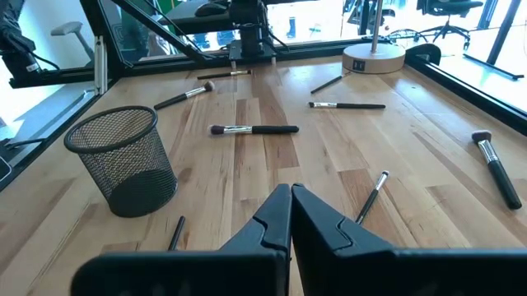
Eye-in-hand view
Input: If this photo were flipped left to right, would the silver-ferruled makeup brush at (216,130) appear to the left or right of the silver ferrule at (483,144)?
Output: right
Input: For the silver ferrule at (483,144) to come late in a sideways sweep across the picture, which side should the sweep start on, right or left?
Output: left
